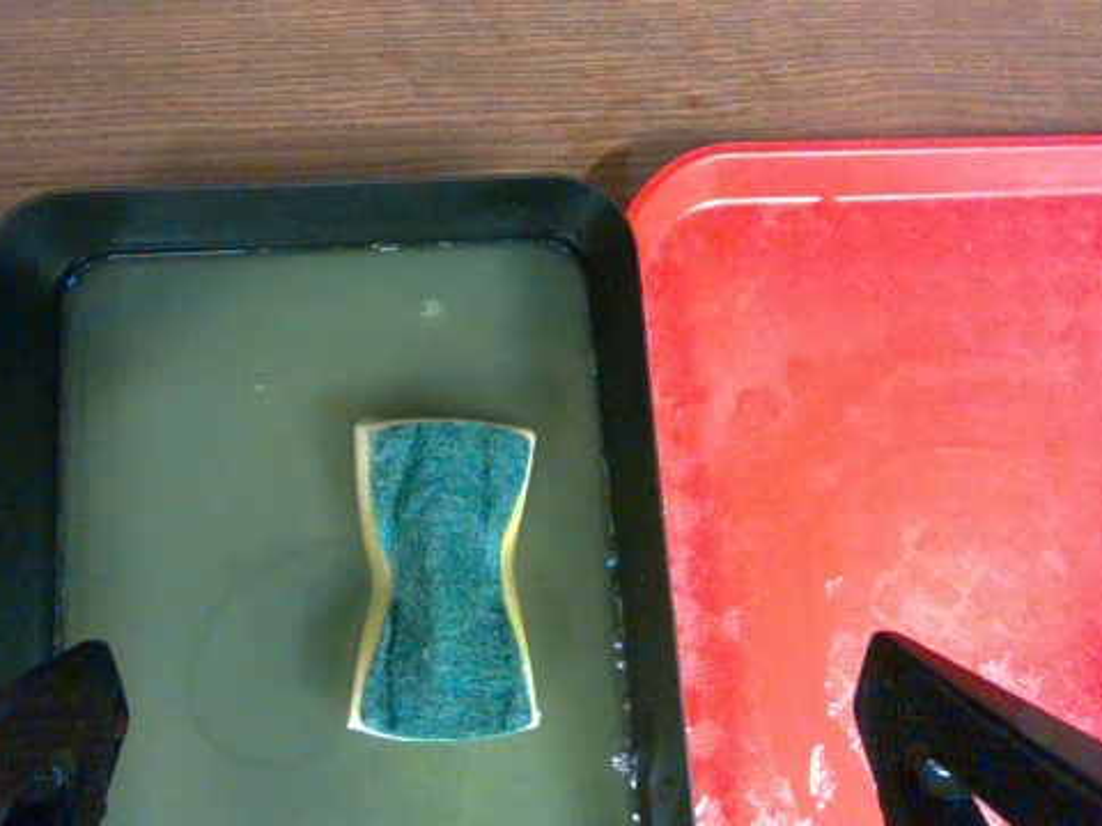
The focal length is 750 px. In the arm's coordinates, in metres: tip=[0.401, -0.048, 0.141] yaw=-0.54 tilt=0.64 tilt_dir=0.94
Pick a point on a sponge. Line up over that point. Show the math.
Sponge: pixel (444, 572)
Spot straight below the gripper: (461, 607)
Offset right in the picture ≈ -0.006 m
Offset up in the picture ≈ 0.009 m
Picture right, in the arm's axes = (cos(yaw), sin(yaw)) = (cos(-0.54), sin(-0.54)) = (0.858, -0.514)
Picture up, in the arm's axes = (-sin(yaw), cos(yaw)) = (0.514, 0.858)
Move = offset right × picture right + offset up × picture up = -0.006 × (0.858, -0.514) + 0.009 × (0.514, 0.858) = (-0.001, 0.011) m
Target = tip + move = (0.401, -0.048) + (-0.001, 0.011) = (0.400, -0.037) m
Distance to move = √((-0.001)² + 0.011²) = 0.011 m
Already lined up (within 0.02 m)? 0.011 < 0.02, so yes
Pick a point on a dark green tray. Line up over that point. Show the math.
Dark green tray: pixel (12, 460)
Spot straight below the gripper: (461, 607)
Offset right in the picture ≈ -0.129 m
Offset up in the picture ≈ 0.039 m
Picture right, in the arm's axes = (cos(yaw), sin(yaw)) = (cos(-0.54), sin(-0.54)) = (0.858, -0.514)
Picture up, in the arm's axes = (-sin(yaw), cos(yaw)) = (0.514, 0.858)
Move = offset right × picture right + offset up × picture up = -0.129 × (0.858, -0.514) + 0.039 × (0.514, 0.858) = (-0.091, 0.100) m
Target = tip + move = (0.401, -0.048) + (-0.091, 0.100) = (0.310, 0.052) m
Distance to move = √((-0.091)² + 0.100²) = 0.135 m
Already lined up (within 0.02 m)? 0.135 ≥ 0.02, so no
